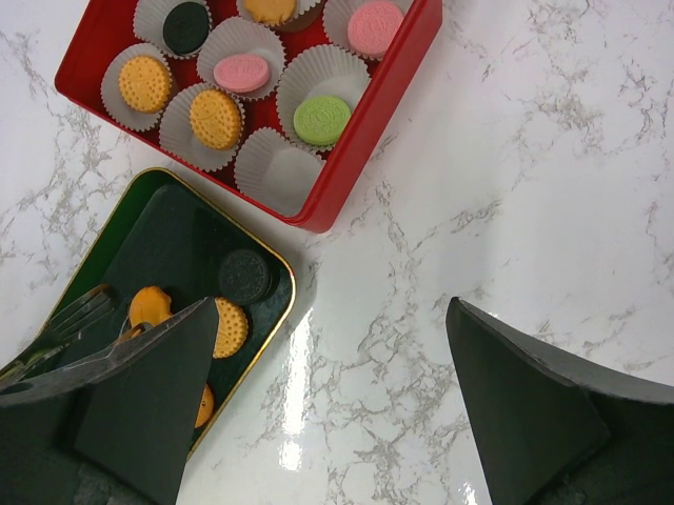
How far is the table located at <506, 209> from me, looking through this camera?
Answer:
292 millimeters
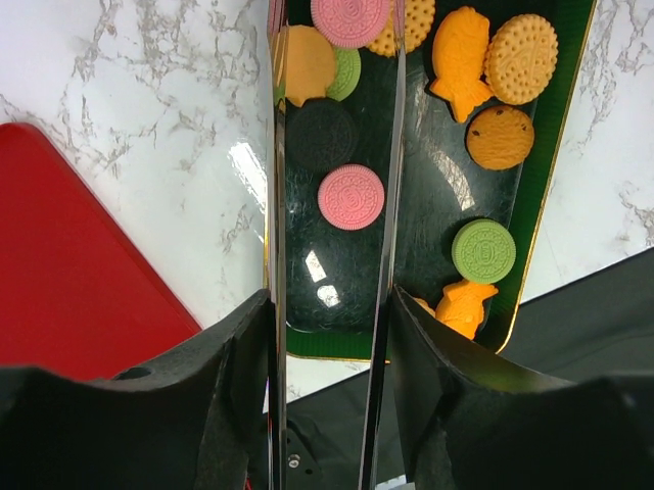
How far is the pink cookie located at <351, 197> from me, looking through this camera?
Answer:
269 millimeters
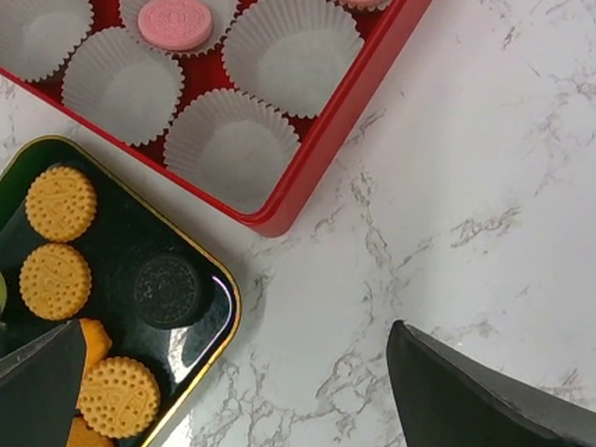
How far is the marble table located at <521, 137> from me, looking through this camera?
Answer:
314 millimeters
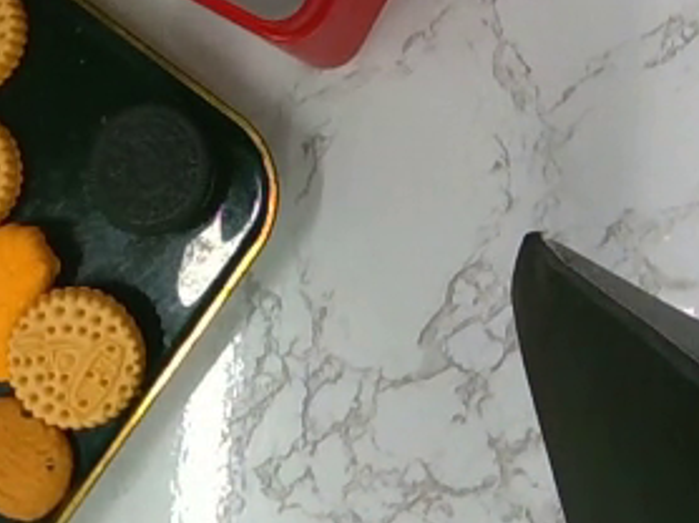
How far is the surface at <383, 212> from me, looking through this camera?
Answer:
328 millimeters
